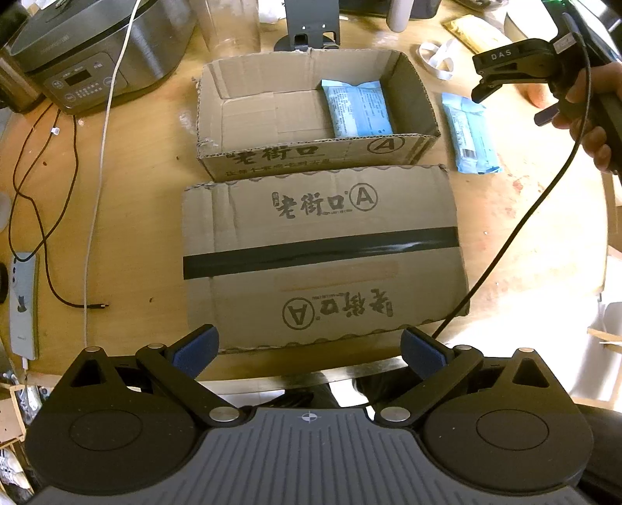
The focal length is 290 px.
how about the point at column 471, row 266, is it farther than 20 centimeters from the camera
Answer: Yes.
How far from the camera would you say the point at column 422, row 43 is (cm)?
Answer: I'd estimate 36 centimeters.
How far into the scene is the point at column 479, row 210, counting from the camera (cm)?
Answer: The depth is 31 centimeters.
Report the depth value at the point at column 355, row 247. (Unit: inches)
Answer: The point at column 355, row 247 sits about 8 inches away.
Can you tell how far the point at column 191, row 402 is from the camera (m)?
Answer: The point at column 191, row 402 sits about 0.06 meters away.
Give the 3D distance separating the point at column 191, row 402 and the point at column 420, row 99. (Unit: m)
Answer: About 0.32 meters apart.
